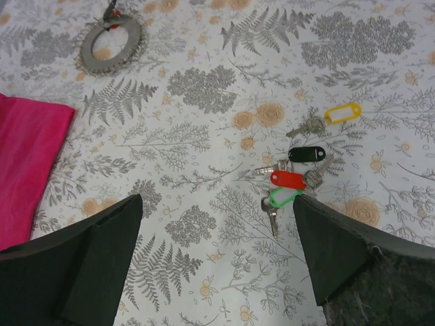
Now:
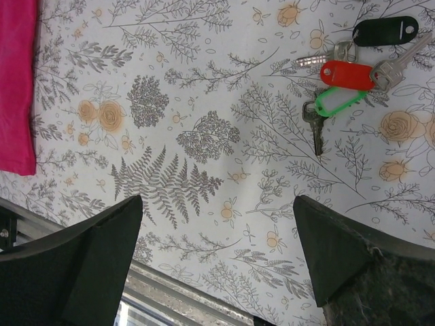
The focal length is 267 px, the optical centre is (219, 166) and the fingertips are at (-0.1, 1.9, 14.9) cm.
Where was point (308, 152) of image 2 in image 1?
[268, 234]
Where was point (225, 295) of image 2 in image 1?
out of view
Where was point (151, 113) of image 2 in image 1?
[145, 208]
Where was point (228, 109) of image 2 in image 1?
[207, 204]
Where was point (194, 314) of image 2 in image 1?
out of view
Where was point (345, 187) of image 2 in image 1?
[298, 260]
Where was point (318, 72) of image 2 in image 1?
[269, 177]
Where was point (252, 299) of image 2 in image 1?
out of view
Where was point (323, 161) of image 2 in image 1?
[279, 241]
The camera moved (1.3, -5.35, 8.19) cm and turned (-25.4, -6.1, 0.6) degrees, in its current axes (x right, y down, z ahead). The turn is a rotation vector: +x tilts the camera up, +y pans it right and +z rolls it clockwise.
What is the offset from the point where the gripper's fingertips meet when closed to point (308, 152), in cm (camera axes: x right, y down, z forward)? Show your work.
Same point in image 1: (268, 234)
Lens distortion: small
Without the rotation = (268, 234) rotated by (25.4, 6.1, -0.6) degrees = (298, 113)
Parallax in y = 113 - 152 = -39 px
Pixels from centre = 113 - 166 = -53 px
Depth = (focal length * move down - pixels from centre * move ahead) / parallax = (267 * (-5.35) - (-53) * 8.19) / (-39) = (-1428.45 - (-434.07)) / (-39) = -994.38 / (-39) = 25.5 cm
Right of the camera = (x - centre x) * depth / focal length = (308 - 219) * 25.5 / 267 = 8.5 cm
Down from the camera = (y - centre y) * depth / focal length = (152 - 166) * 25.5 / 267 = -1.3 cm
Offset = (right, down, depth) - fingertips = (8.5, -1.3, 25.5) - (-0.1, 1.9, 14.9) = (8.6, -3.2, 10.6) cm
Between the fingers? no
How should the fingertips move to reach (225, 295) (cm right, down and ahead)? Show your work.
Same point in image 1: out of view, so can't triangulate
Depth by eye ≈ 31.3 cm
Right of the camera ≈ 0.7 cm
Down from the camera ≈ 15.4 cm
Offset = (right, down, depth) - fingertips = (0.7, 15.4, 31.3) - (-0.1, 1.9, 14.9) = (0.8, 13.5, 16.4) cm
Between the fingers? no
